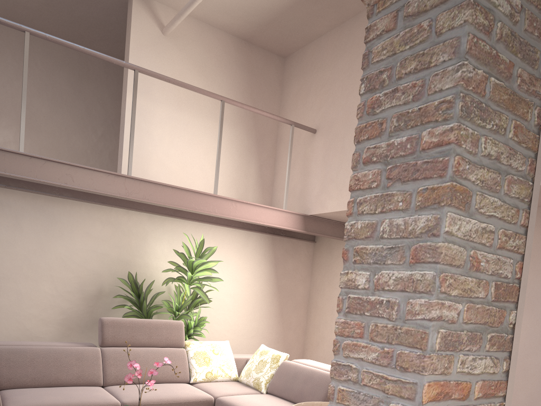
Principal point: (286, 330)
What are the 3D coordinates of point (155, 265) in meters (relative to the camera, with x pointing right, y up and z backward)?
(-1.46, 0.73, -5.32)

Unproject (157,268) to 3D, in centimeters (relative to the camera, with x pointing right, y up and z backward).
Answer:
(-144, 69, -534)

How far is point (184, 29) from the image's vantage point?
17.4 ft

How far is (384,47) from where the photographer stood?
1473 mm

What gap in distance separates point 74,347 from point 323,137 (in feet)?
11.4

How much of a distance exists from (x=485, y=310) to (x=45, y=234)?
4.45m

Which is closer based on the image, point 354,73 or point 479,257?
point 479,257

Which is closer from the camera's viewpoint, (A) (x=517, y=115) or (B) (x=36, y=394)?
(A) (x=517, y=115)

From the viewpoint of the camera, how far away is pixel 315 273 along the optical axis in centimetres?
652

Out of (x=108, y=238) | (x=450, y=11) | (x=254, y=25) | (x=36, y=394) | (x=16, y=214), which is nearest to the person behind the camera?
(x=450, y=11)

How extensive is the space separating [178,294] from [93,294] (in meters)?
0.96

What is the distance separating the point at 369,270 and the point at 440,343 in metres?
0.33

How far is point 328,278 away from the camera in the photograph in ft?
20.6

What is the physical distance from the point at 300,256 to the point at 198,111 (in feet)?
7.04

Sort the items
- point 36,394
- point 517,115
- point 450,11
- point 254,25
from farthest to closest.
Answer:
point 254,25, point 36,394, point 517,115, point 450,11

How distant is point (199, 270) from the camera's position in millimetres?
4912

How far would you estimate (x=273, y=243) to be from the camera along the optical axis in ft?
20.3

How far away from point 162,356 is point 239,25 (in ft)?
12.7

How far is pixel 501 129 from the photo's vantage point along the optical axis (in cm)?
138

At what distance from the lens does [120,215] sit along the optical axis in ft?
16.5

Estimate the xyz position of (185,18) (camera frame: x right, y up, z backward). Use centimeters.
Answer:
(-112, 345, -529)

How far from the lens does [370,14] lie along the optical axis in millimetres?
1528

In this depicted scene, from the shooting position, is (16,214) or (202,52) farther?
(202,52)
